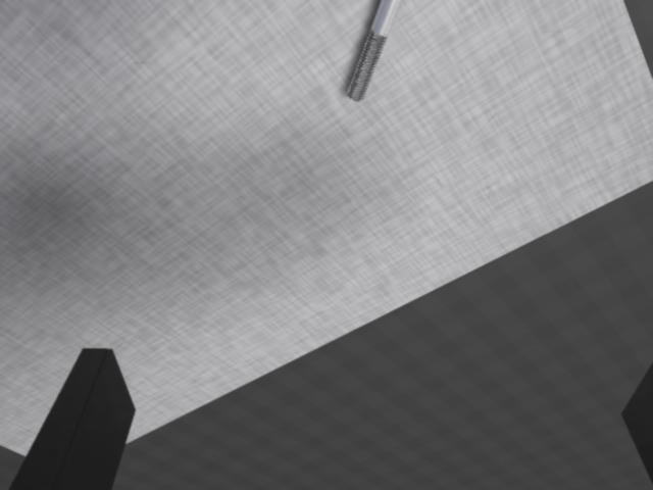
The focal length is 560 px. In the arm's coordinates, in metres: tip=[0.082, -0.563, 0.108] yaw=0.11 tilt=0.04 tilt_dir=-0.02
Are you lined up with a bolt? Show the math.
Bolt: at (372, 49)
Where the gripper would land: (345, 98)
Error right in the picture ~ 0.007 m
Error up in the picture ~ 0.019 m
Picture right, in the arm's axes = (cos(yaw), sin(yaw)) = (cos(0.11), sin(0.11)) = (0.994, 0.110)
Picture up, in the arm's axes = (-sin(yaw), cos(yaw)) = (-0.110, 0.994)
Move = error right * picture right + error up * picture up = 0.007 * (0.994, 0.110) + 0.019 * (-0.110, 0.994) = (0.005, 0.020) m
New position = tip + move = (0.082, -0.563) + (0.005, 0.020) = (0.087, -0.543) m
Distance to move = sqrt(0.005**2 + 0.020**2) = 0.021 m
Lined up (within 0.02 m)? 0.021 >= 0.02, so no
